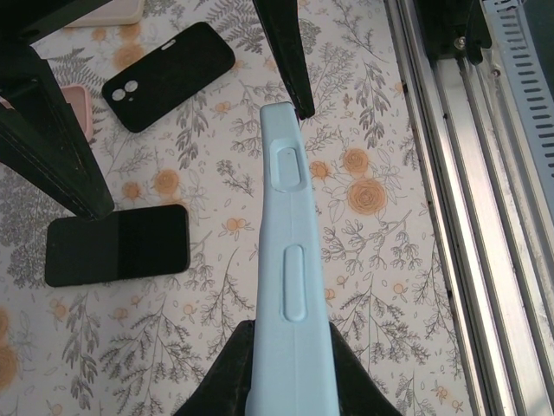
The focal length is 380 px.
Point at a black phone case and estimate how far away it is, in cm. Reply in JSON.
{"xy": [179, 68], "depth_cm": 43.9}
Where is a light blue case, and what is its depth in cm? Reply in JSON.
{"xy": [294, 379], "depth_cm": 6.1}
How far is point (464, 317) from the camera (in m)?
0.346
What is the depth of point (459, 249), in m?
0.364
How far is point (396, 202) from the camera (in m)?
0.381
